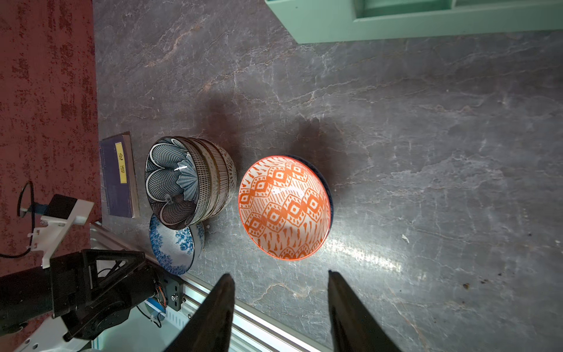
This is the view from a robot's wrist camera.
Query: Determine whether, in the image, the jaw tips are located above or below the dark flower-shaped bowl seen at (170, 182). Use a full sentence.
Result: The jaw tips appear below the dark flower-shaped bowl seen at (170, 182) in the image.
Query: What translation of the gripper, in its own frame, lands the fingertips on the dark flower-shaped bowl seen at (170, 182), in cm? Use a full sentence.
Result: The fingertips will meet the dark flower-shaped bowl seen at (170, 182) after a gripper-frame move of 16.6 centimeters to the left, 6.0 centimeters down and 20.0 centimeters forward.
